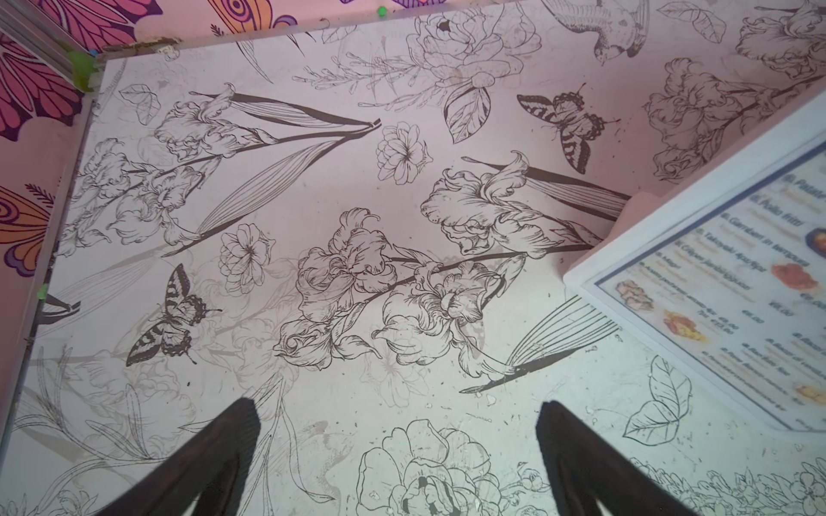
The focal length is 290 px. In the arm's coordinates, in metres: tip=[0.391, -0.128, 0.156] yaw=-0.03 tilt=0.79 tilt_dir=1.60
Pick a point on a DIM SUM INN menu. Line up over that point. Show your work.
DIM SUM INN menu: pixel (727, 287)
Going straight down, the gripper lands at: (411, 380)
Offset right in the image ≈ 0.185 m
Offset up in the image ≈ 0.052 m
Image right, in the arm's axes = (cos(yaw), sin(yaw)) = (cos(-0.03), sin(-0.03)) = (1.000, -0.030)
Image up, in the arm's axes = (-sin(yaw), cos(yaw)) = (0.030, 1.000)
Move = offset right * image right + offset up * image up = 0.185 * (1.000, -0.030) + 0.052 * (0.030, 1.000) = (0.187, 0.046) m
Target = tip + move = (0.391, -0.128) + (0.187, 0.046) = (0.578, -0.082) m
Length of the move = sqrt(0.187^2 + 0.046^2) = 0.193 m
Lined up already (within 0.02 m)? 0.193 >= 0.02, so no
